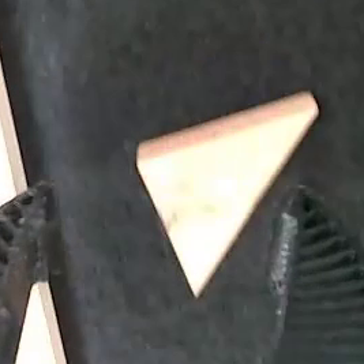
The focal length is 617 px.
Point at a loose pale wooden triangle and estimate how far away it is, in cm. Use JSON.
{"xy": [223, 176], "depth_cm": 12.2}
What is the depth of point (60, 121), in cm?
12.5
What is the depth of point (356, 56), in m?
0.115
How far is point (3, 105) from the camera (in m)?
0.119
